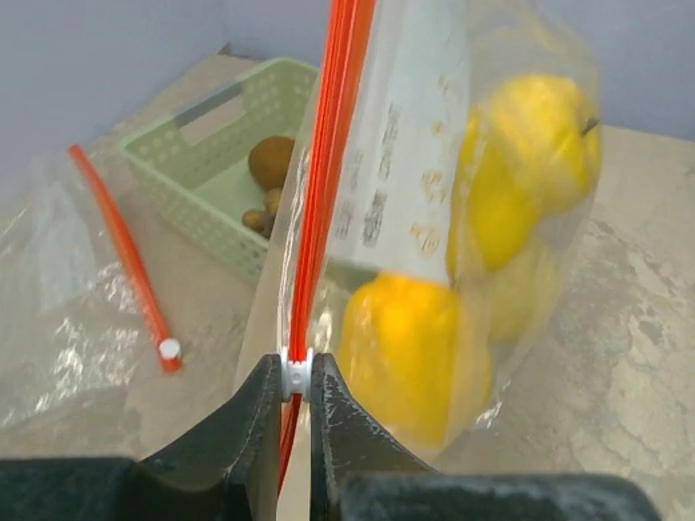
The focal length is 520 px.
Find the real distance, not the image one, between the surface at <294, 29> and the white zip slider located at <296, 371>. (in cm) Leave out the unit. 69.8
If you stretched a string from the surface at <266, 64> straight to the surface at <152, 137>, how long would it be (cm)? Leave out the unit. 15.0
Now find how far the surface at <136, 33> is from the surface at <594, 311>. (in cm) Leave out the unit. 59.6
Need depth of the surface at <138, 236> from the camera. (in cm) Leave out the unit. 48.8
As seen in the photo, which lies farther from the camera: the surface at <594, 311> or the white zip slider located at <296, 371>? surface at <594, 311>
